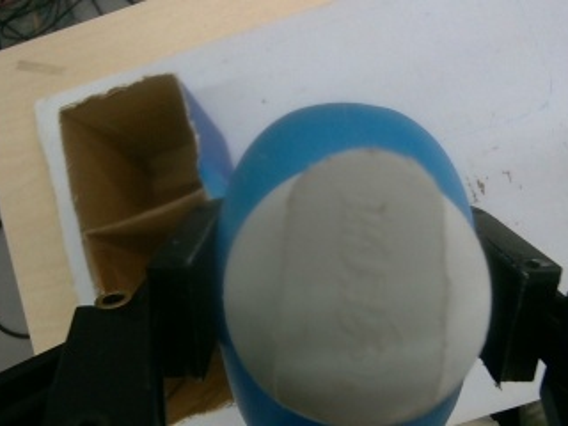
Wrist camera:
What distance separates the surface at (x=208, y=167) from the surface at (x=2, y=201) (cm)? Roughly 36.0 cm in a straight line.
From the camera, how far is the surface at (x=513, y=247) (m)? Maybe 0.082 m.
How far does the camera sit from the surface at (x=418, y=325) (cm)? 6.3 cm.
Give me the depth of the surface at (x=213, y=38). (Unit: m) Somewhere near 0.471 m.
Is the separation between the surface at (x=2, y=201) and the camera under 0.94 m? yep
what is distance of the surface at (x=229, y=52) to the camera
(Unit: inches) Its depth is about 18.3 in.
